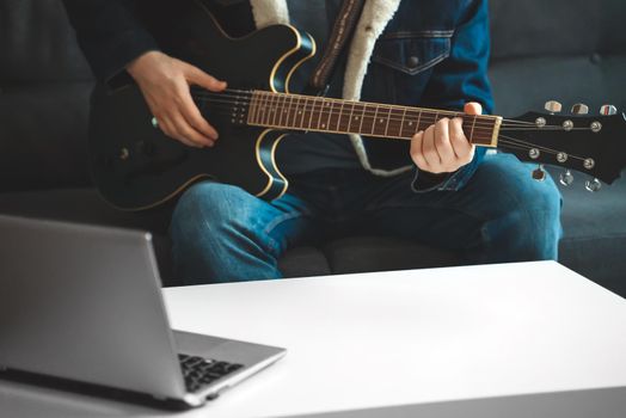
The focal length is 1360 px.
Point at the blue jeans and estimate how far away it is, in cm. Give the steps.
Position in the image: (364, 208)
Endpoints: (171, 233), (558, 208)
Apparent span = √((558 - 171)² + (233 - 208)²) = 388 px
True span ≈ 69.8 cm
Depth = focal length × true span / apparent span = 1360 × 69.8 / 388 = 244.7 cm
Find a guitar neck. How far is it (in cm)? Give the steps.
Position in the image: (360, 117)
Endpoints: (247, 108), (498, 129)
Apparent span = √((498 - 247)² + (129 - 108)²) = 252 px
True span ≈ 43.4 cm
Depth = focal length × true span / apparent span = 1360 × 43.4 / 252 = 234.2 cm
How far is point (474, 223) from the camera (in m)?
2.459
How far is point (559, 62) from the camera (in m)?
3.063
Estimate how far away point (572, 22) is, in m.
3.054
